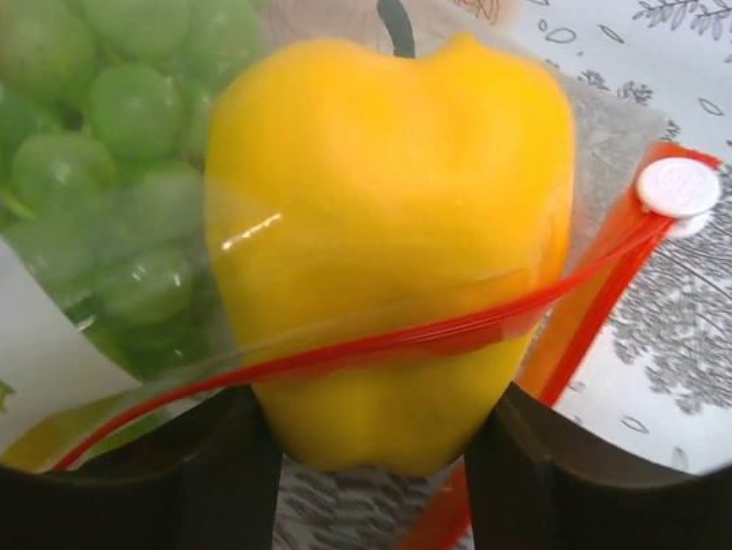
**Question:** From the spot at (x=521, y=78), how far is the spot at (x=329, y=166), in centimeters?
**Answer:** Around 3.5cm

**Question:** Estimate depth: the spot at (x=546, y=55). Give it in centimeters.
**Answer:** Around 16.1cm

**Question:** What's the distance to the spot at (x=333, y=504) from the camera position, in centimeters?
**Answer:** Around 15.0cm

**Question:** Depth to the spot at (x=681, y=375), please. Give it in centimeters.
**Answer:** Around 14.7cm

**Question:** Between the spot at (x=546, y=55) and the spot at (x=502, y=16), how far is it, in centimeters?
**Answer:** Around 1.8cm

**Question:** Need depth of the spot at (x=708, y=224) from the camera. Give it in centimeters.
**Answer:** Around 15.2cm

